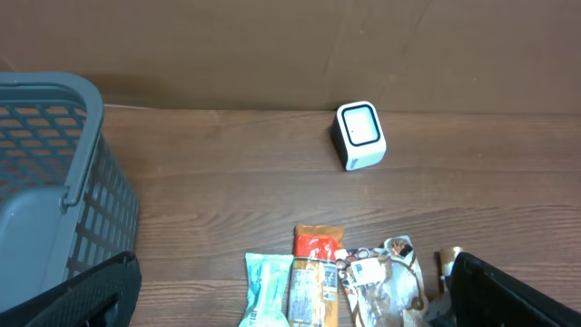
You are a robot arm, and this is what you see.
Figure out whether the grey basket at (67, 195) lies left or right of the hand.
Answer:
left
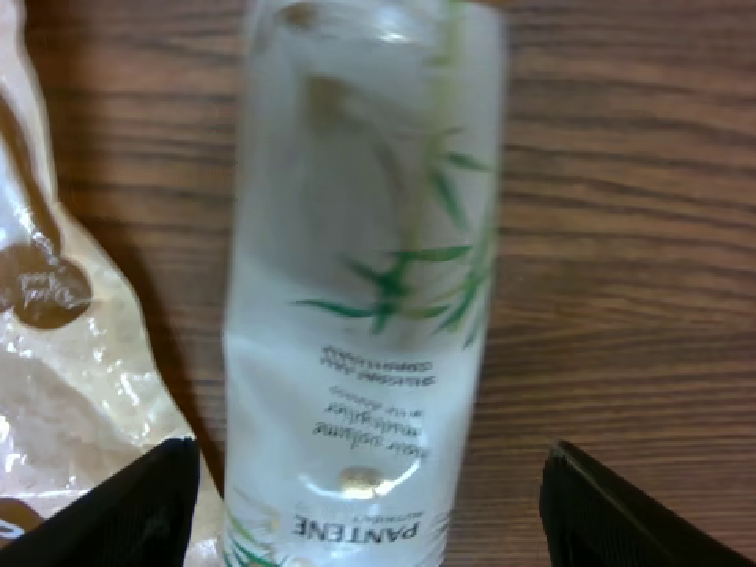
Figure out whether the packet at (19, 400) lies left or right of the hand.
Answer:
left
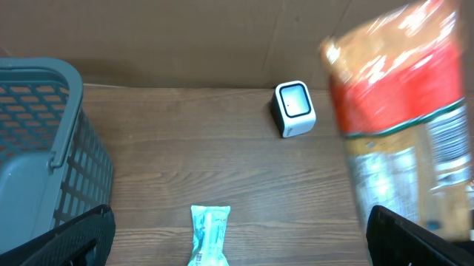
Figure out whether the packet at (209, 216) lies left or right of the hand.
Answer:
left
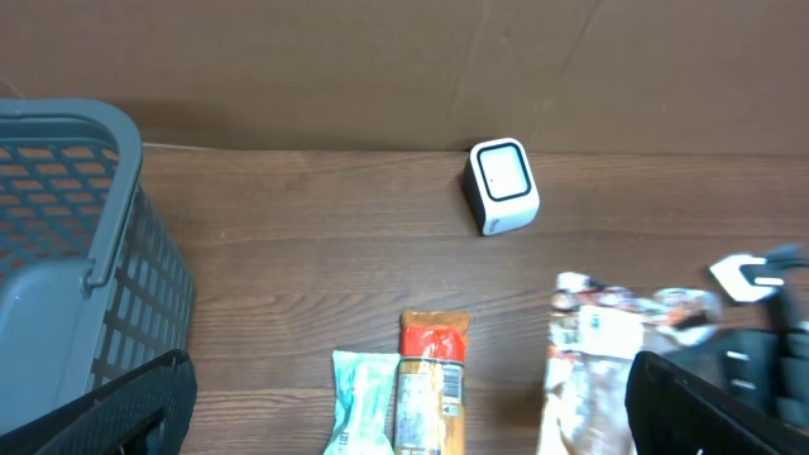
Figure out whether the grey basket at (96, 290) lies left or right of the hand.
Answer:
left
